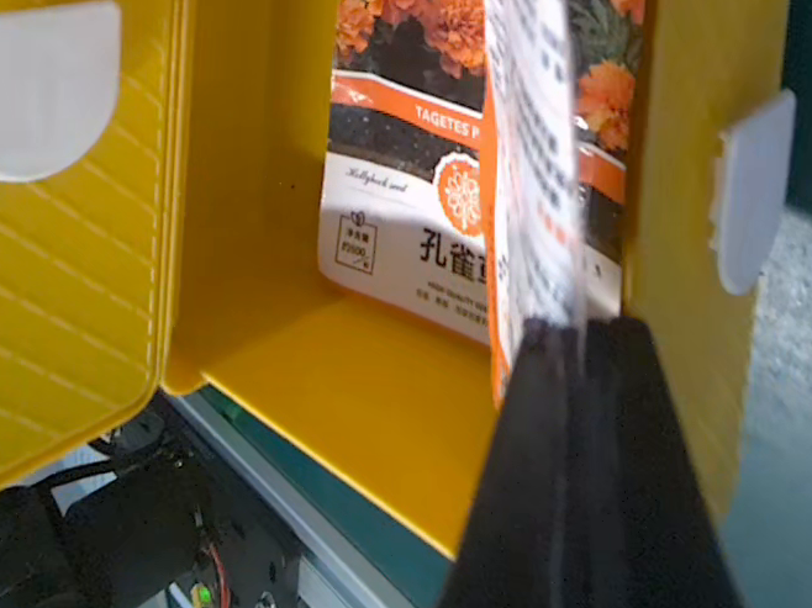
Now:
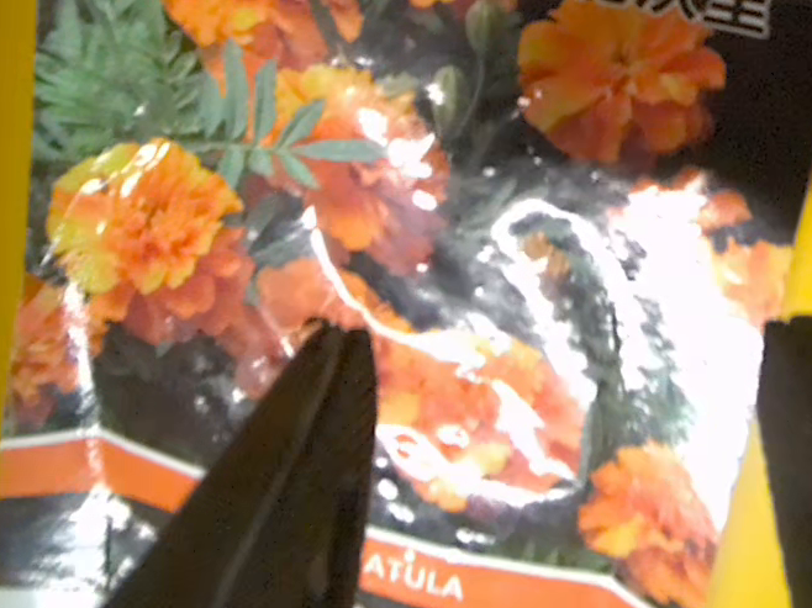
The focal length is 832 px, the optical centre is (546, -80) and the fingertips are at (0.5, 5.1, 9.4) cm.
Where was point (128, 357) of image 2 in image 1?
[382, 33]
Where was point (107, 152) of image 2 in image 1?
out of view
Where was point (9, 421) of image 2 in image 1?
[335, 69]
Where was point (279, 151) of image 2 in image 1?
out of view
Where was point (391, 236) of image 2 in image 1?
out of view
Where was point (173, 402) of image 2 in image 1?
[401, 55]
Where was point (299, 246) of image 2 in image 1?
out of view
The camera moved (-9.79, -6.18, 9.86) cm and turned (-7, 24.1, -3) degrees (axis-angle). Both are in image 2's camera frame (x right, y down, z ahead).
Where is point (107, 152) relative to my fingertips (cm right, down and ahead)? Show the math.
Same point in image 1: out of view, so can't triangulate
Depth by eye ≈ 13.7 cm
Right of the camera ≈ -7.2 cm
Down from the camera ≈ 3.6 cm
Offset = (right, down, depth) - fingertips = (-7.2, 3.6, 13.7) - (0.5, 5.1, 9.4) = (-7.7, -1.5, 4.3) cm
Between the fingers? no
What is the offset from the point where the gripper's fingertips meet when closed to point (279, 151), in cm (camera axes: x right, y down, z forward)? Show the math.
Same point in image 1: out of view, so can't triangulate
Depth by eye ≈ 13.6 cm
Right of the camera ≈ -4.4 cm
Down from the camera ≈ 3.5 cm
Offset = (right, down, depth) - fingertips = (-4.4, 3.5, 13.6) - (0.5, 5.1, 9.4) = (-4.9, -1.6, 4.2) cm
Between the fingers? no
